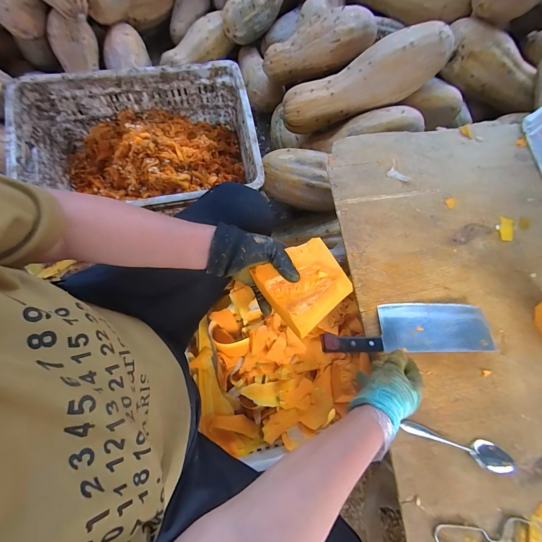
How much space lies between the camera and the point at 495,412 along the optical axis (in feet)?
1.464

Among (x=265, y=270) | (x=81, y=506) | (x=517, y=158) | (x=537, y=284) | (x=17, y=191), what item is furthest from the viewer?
(x=517, y=158)

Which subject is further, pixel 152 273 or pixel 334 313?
pixel 334 313

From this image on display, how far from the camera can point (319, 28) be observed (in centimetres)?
69.1

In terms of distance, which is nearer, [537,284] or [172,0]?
[537,284]

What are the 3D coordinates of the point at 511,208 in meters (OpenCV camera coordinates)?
(0.456, -0.118, 0.532)

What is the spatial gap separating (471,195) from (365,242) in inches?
9.09

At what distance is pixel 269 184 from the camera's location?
0.688 m

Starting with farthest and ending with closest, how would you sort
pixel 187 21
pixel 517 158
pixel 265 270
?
1. pixel 187 21
2. pixel 517 158
3. pixel 265 270

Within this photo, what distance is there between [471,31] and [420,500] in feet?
3.240

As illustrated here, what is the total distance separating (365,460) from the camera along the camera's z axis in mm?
297

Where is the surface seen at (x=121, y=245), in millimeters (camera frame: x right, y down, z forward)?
(-169, -29, 317)

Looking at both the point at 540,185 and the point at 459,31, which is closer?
the point at 540,185

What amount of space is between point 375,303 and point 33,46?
3.599ft

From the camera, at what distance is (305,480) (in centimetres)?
26.8

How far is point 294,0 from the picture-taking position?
0.874 m

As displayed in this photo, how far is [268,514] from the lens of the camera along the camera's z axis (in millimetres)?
246

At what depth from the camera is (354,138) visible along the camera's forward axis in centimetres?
57.2

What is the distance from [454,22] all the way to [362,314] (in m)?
0.786

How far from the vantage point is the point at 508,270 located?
507 mm

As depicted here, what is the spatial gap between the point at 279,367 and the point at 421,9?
944 millimetres

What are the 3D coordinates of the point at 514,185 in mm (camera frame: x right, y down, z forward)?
(471, -165, 543)

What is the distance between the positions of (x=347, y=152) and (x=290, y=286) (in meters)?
0.342
